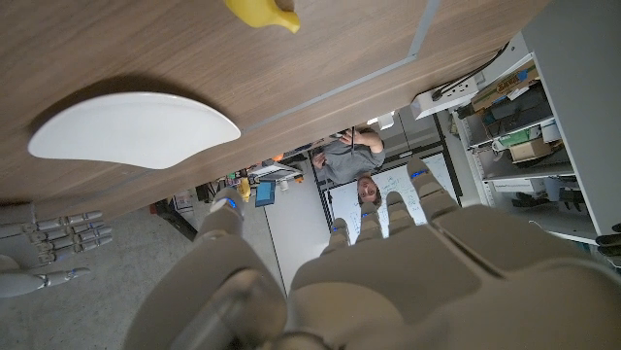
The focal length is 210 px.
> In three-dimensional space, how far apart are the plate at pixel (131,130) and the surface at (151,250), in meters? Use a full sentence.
As the crow flies, the plate at pixel (131,130) to the surface at (151,250) is 1.102 m.
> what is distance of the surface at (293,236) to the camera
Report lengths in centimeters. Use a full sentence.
From the lens, the surface at (293,236) is about 252.4 cm away.
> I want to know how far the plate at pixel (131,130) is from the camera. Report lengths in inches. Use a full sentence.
From where the picture was taken, the plate at pixel (131,130) is about 11.9 in away.
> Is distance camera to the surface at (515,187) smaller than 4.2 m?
yes
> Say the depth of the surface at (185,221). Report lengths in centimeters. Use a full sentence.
The camera sees the surface at (185,221) at a depth of 103.3 cm.
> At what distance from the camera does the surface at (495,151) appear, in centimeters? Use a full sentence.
Relative to the camera, the surface at (495,151) sits at a depth of 189.5 cm.
